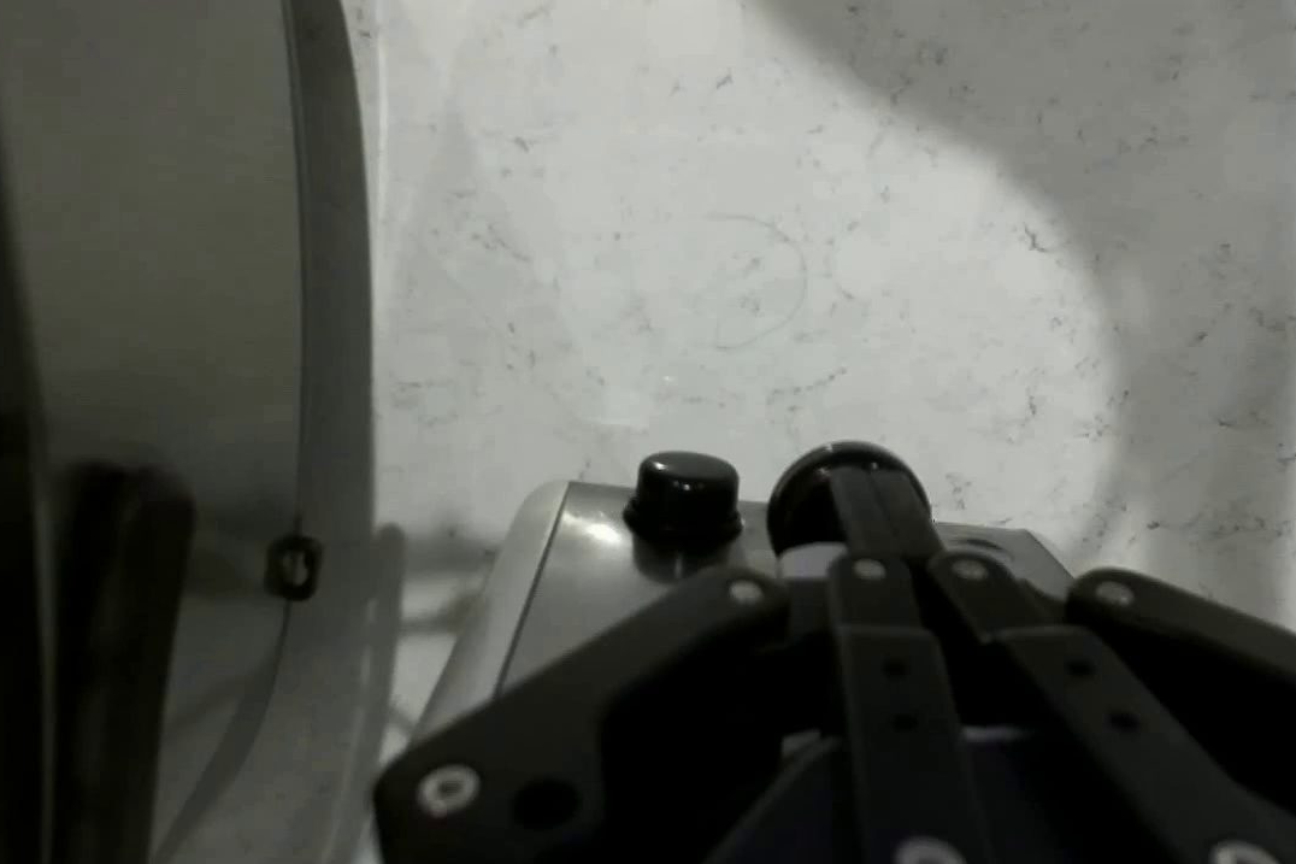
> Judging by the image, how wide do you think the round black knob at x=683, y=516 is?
1.0 inches.
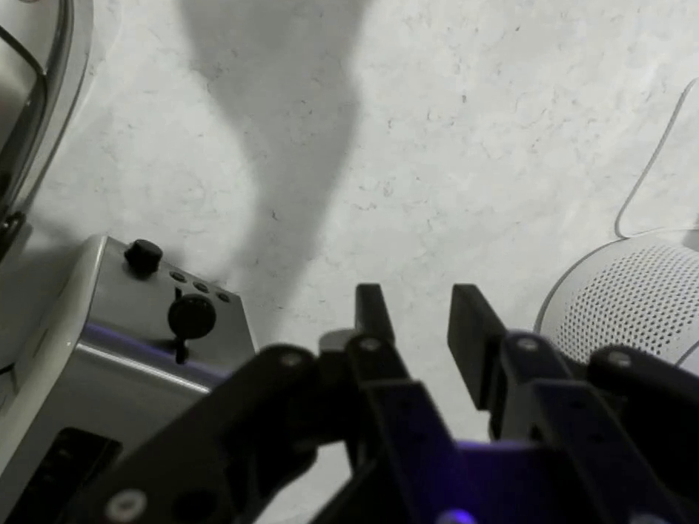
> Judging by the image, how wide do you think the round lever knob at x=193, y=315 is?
1.2 inches.
